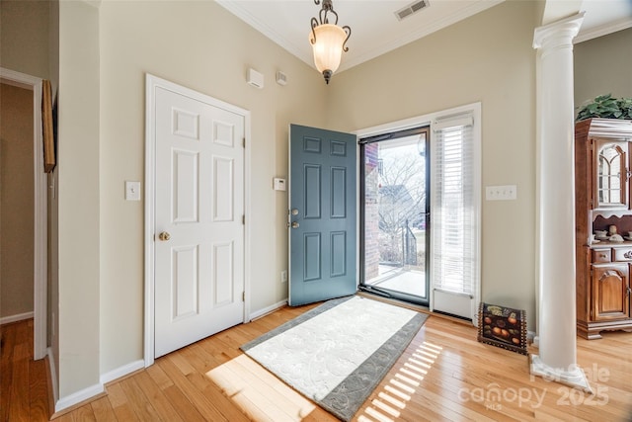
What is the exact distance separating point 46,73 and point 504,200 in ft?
13.0

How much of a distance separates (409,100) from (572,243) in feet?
6.57

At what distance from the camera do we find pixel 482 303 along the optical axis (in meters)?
2.22

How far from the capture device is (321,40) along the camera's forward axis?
1.53m

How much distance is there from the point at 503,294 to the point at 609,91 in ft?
7.61

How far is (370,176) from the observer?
3.38 metres

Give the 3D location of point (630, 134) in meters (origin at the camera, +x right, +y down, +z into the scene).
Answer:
(2.78, -0.67, 2.19)

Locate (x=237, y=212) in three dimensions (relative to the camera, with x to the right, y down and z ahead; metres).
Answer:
(-0.77, 0.02, 2.42)

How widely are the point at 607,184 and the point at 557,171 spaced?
3.87 ft

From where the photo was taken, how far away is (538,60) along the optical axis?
2.07m

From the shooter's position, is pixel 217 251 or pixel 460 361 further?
pixel 217 251

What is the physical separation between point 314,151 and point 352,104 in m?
0.95

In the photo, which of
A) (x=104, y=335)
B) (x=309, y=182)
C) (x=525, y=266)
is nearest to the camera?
(x=104, y=335)

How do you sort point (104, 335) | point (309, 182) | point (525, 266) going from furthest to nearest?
point (309, 182), point (525, 266), point (104, 335)

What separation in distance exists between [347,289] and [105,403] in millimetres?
2390

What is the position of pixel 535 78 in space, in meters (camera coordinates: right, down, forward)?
(1.86, -1.12, 2.10)

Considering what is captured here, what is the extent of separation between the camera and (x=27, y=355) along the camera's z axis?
1905mm

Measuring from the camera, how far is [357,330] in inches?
90.2

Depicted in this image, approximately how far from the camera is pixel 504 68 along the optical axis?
2256mm

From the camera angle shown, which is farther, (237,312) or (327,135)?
(327,135)

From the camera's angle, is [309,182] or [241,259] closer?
[241,259]

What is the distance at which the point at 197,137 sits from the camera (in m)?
2.09

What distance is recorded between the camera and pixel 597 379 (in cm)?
162
